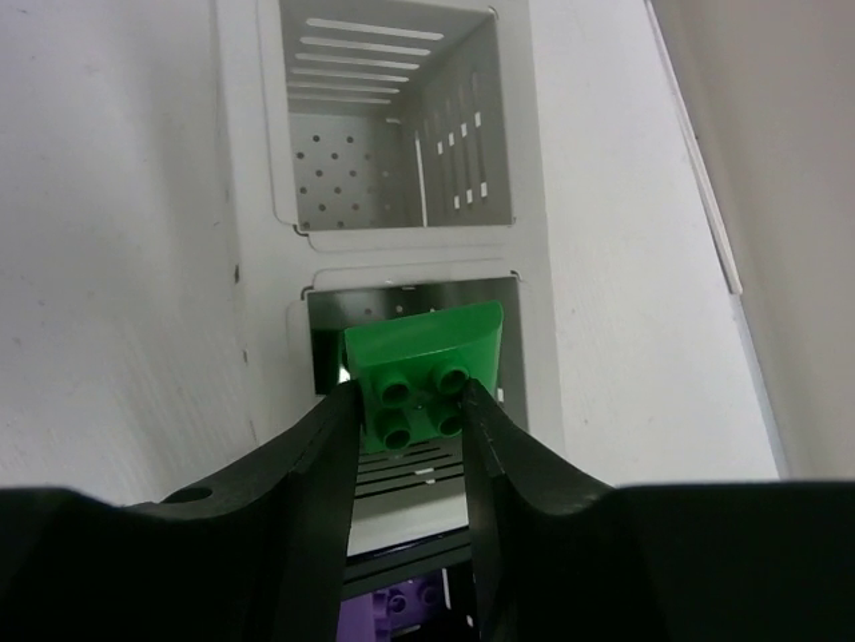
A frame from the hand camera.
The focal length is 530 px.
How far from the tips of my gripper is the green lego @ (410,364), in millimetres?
14
